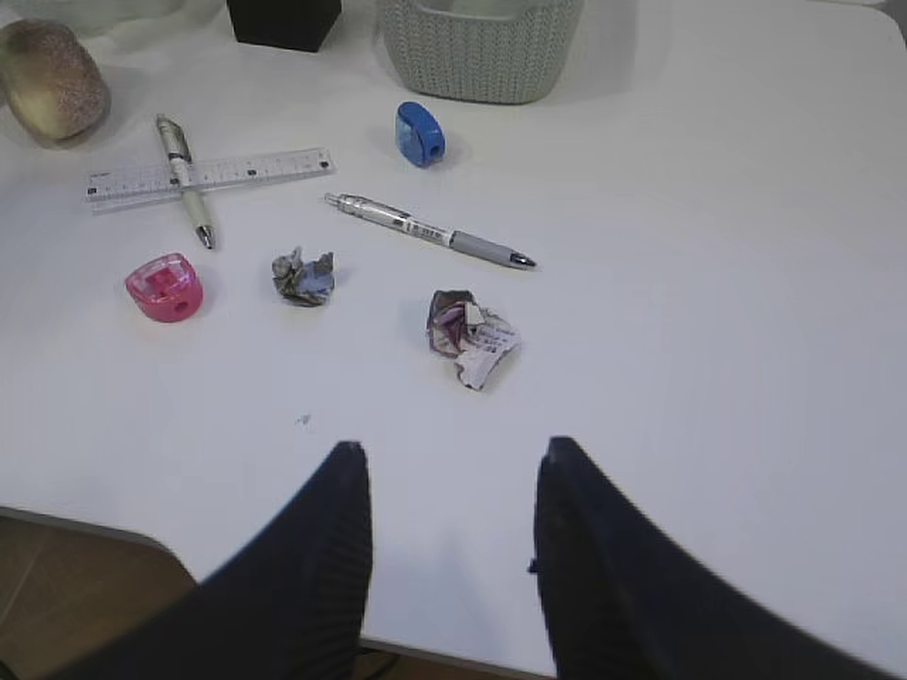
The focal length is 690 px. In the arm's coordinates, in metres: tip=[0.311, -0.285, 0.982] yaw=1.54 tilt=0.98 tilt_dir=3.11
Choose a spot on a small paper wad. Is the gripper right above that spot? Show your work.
Small paper wad: at (468, 333)
Spot straight below the gripper: (442, 632)
Error right in the picture ≈ 0.015 m
Error up in the picture ≈ 0.153 m
Picture right, in the arm's axes = (cos(yaw), sin(yaw)) = (cos(1.54), sin(1.54)) = (0.031, 1.000)
Picture up, in the arm's axes = (-sin(yaw), cos(yaw)) = (-1.000, 0.031)
Move = error right × picture right + error up × picture up = 0.015 × (0.031, 1.000) + 0.153 × (-1.000, 0.031) = (-0.153, 0.020) m
New position = tip + move = (0.311, -0.285) + (-0.153, 0.020) = (0.158, -0.265) m
Distance to move = √((-0.153)² + 0.020²) = 0.154 m
Lined up (within 0.02 m)? 0.154 ≥ 0.02, so no
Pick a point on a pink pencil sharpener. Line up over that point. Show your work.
Pink pencil sharpener: at (165, 286)
Spot straight below the gripper: (442, 632)
Error right in the picture ≈ -0.161 m
Error up in the picture ≈ 0.188 m
Picture right, in the arm's axes = (cos(yaw), sin(yaw)) = (cos(1.54), sin(1.54)) = (0.031, 1.000)
Picture up, in the arm's axes = (-sin(yaw), cos(yaw)) = (-1.000, 0.031)
Move = error right × picture right + error up × picture up = -0.161 × (0.031, 1.000) + 0.188 × (-1.000, 0.031) = (-0.193, -0.155) m
New position = tip + move = (0.311, -0.285) + (-0.193, -0.155) = (0.118, -0.440) m
Distance to move = √((-0.193)² + (-0.155)²) = 0.248 m
Lined up already (within 0.02 m)? 0.248 ≥ 0.02, so no
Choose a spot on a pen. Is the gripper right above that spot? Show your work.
Pen: at (379, 213)
Spot straight below the gripper: (442, 632)
Error right in the picture ≈ -0.040 m
Error up in the picture ≈ 0.254 m
Picture right, in the arm's axes = (cos(yaw), sin(yaw)) = (cos(1.54), sin(1.54)) = (0.031, 1.000)
Picture up, in the arm's axes = (-sin(yaw), cos(yaw)) = (-1.000, 0.031)
Move = error right × picture right + error up × picture up = -0.040 × (0.031, 1.000) + 0.254 × (-1.000, 0.031) = (-0.255, -0.032) m
New position = tip + move = (0.311, -0.285) + (-0.255, -0.032) = (0.056, -0.317) m
Distance to move = √((-0.255)² + (-0.032)²) = 0.257 m
Lined up (within 0.02 m)? 0.257 ≥ 0.02, so no
